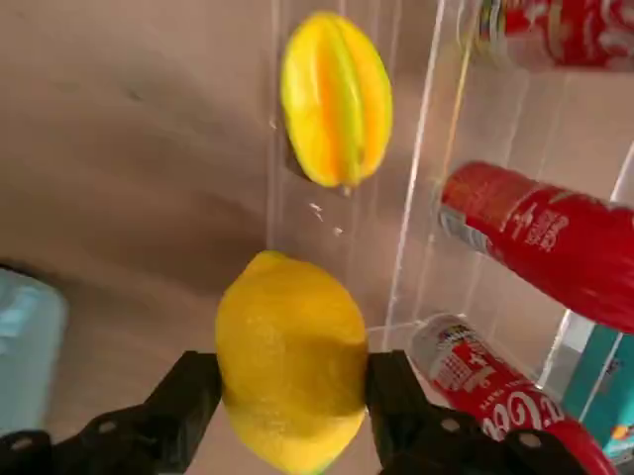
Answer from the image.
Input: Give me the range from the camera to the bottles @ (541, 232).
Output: The depth is 7.0 in.
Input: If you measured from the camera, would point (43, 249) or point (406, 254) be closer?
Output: Point (43, 249) is nearer.
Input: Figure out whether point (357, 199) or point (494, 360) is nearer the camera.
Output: Point (494, 360) is nearer.
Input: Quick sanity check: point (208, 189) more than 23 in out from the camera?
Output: No
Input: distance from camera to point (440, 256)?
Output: Roughly 14.8 in.
